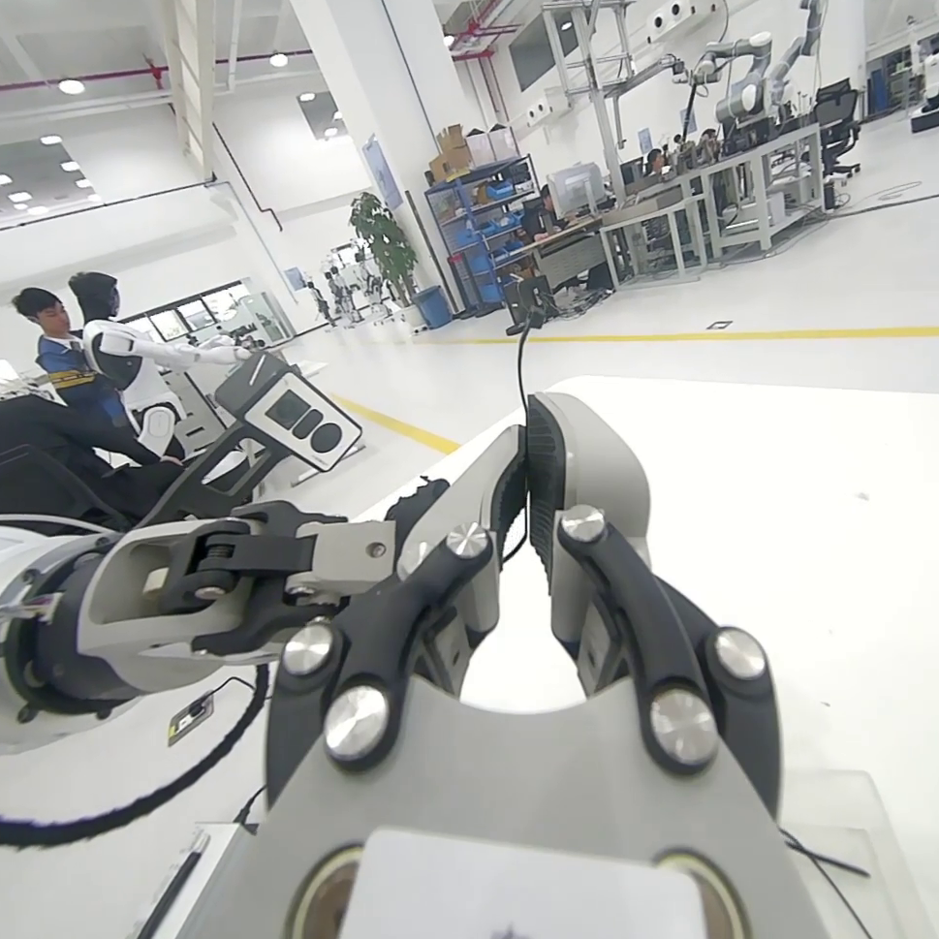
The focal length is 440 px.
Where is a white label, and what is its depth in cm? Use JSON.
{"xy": [431, 897], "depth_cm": 4.3}
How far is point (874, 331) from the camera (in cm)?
199.9
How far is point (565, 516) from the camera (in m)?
0.089
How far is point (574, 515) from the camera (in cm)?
8.8
